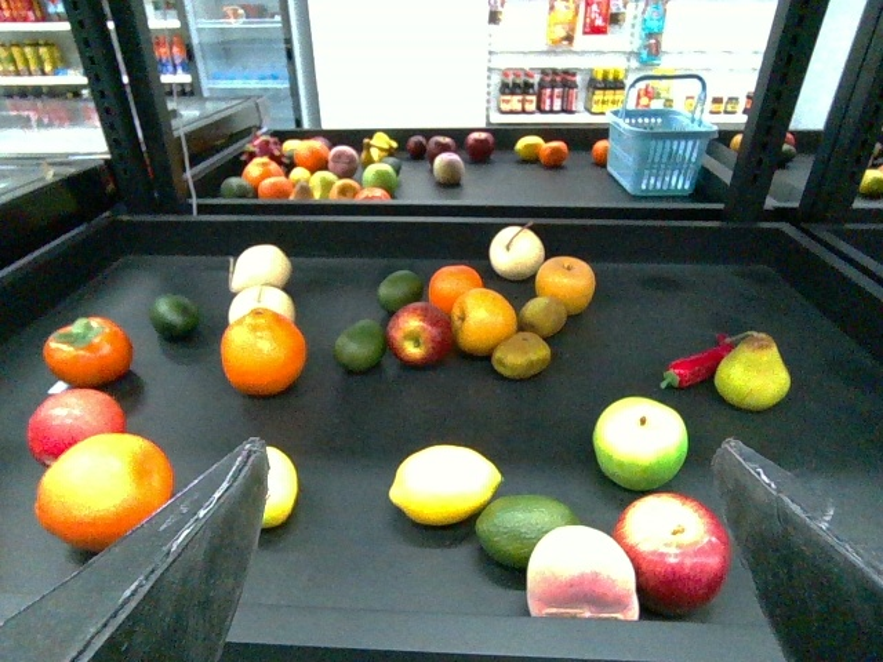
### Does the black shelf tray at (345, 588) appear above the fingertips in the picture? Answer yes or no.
no

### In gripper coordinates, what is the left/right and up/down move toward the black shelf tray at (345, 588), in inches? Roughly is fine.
3 inches left / 13 inches down

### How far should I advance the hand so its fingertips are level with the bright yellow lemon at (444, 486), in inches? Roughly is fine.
11 inches

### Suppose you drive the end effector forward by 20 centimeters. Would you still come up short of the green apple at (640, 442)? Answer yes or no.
yes

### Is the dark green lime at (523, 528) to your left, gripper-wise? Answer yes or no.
no

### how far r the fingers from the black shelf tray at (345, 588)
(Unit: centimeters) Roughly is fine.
41 centimeters

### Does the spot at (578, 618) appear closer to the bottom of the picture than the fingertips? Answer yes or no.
yes

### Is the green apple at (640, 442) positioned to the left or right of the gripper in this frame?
right

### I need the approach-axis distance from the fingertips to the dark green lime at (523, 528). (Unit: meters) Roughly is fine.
0.23 meters

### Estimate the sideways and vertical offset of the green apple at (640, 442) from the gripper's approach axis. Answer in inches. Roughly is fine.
7 inches right / 11 inches down

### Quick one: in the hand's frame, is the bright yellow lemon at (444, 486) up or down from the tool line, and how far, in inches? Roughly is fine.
11 inches down

